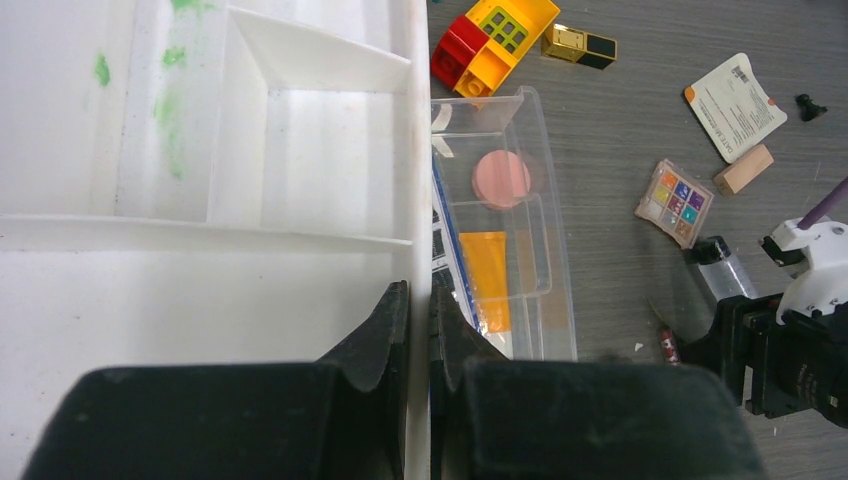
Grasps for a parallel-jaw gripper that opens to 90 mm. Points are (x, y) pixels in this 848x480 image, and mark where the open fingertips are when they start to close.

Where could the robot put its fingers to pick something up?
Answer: [[493, 221], [499, 145]]

